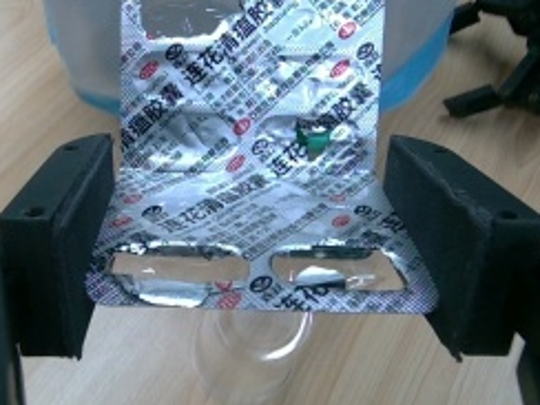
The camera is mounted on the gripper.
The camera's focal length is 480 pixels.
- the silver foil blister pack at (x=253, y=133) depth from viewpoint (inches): 5
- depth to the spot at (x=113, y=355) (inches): 12
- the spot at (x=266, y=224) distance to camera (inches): 4
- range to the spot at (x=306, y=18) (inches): 5
